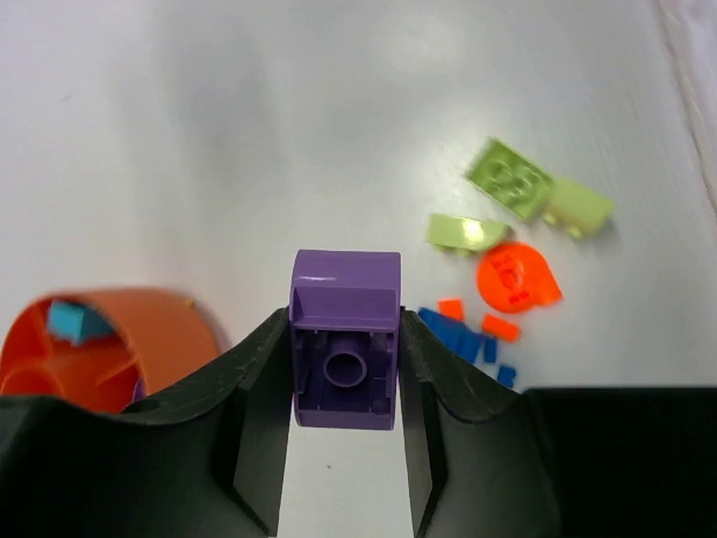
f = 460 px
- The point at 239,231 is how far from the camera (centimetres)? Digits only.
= 37.4
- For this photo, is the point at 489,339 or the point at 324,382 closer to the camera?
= point at 324,382
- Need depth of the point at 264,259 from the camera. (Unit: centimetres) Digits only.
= 36.7
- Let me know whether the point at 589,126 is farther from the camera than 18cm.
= yes
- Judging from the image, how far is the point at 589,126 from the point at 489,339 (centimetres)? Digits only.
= 15.0
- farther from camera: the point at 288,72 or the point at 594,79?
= point at 288,72
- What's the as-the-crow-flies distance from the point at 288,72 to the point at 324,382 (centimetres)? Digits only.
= 28.4
